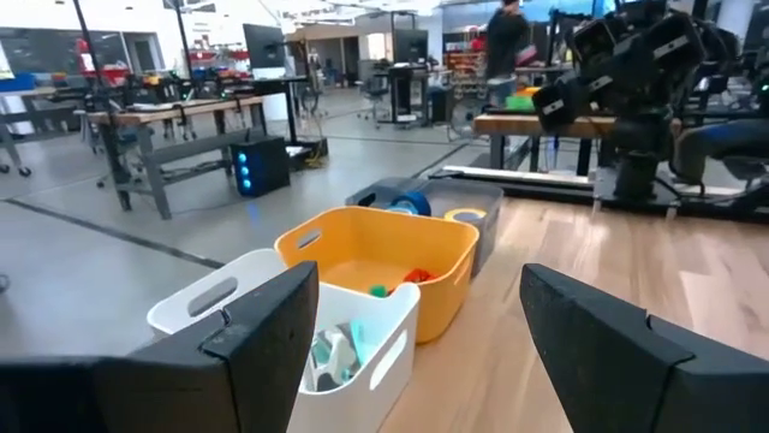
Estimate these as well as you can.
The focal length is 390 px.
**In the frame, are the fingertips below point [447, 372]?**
No.

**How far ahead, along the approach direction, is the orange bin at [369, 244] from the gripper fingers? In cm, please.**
37.8 centimetres ahead.

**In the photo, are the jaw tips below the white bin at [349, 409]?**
No.

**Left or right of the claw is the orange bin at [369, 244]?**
Looks like left.

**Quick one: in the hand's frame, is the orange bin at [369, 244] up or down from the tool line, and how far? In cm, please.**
Move the gripper 15.2 centimetres down.

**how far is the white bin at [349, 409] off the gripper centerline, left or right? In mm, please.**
Best guess: 35 millimetres to the left.

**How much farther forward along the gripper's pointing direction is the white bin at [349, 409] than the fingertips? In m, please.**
Estimated 0.094 metres.

